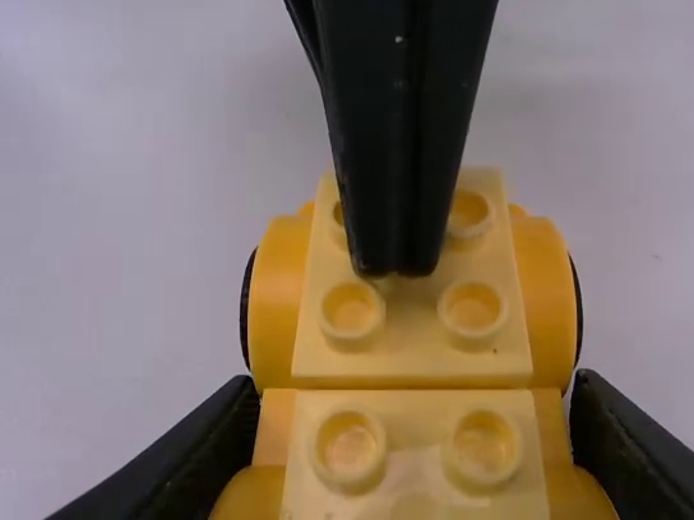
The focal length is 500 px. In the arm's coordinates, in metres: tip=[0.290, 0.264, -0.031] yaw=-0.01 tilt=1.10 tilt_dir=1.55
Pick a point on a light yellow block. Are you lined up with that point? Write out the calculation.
Light yellow block: at (410, 487)
Where the gripper would land if lowered straight down: (413, 403)
Error right in the picture ≈ -0.002 m
Error up in the picture ≈ -0.020 m
Picture right, in the arm's axes = (cos(yaw), sin(yaw)) = (cos(-0.01), sin(-0.01)) = (1.000, -0.010)
Picture up, in the arm's axes = (-sin(yaw), cos(yaw)) = (0.010, 1.000)
Move = error right × picture right + error up × picture up = -0.002 × (1.000, -0.010) + (-0.020) × (0.010, 1.000) = (-0.002, -0.020) m
Goal = tip + move = (0.290, 0.264) + (-0.002, -0.020) = (0.288, 0.244) m
Length of the move = √((-0.002)² + (-0.020)²) = 0.02010 m
Lined up (within 0.02 m)? 0.02010 ≥ 0.02, so no
